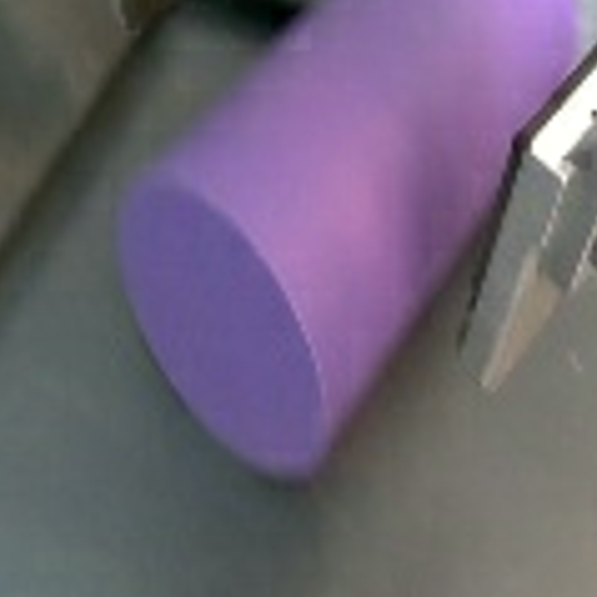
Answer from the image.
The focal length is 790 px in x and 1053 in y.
farther object (pixel 288,499 | pixel 348,248):
pixel 288,499
pixel 413,2 distance from lens (millimetres):
156
far object pixel 147,183 vs pixel 163,97:
pixel 163,97
